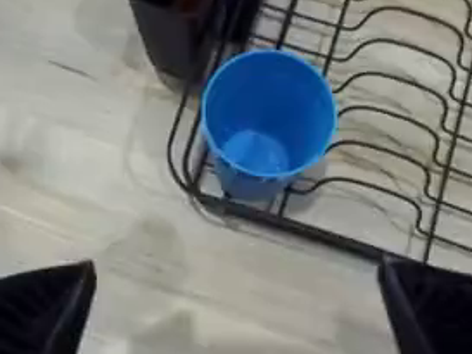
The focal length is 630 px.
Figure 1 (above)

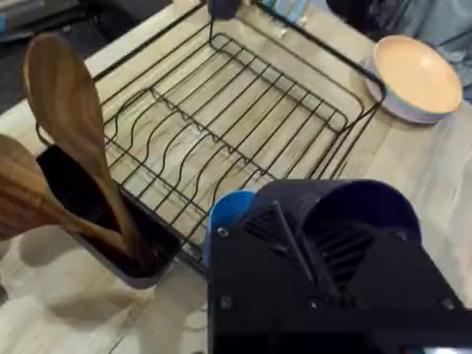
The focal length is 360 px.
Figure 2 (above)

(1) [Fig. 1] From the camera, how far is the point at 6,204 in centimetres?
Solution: 45.1
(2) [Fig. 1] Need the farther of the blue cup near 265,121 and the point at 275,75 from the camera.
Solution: blue cup near 265,121
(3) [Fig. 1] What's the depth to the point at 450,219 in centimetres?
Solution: 47.9
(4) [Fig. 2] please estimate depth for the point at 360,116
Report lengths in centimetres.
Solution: 56.9
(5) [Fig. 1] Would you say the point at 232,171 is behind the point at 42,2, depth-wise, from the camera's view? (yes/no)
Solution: No.
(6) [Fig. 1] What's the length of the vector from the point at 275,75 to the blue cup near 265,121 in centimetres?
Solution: 6.7
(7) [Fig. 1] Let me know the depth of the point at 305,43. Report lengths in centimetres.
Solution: 50.6
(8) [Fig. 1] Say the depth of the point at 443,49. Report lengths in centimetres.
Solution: 51.7
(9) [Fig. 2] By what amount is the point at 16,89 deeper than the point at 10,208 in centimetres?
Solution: 119.8
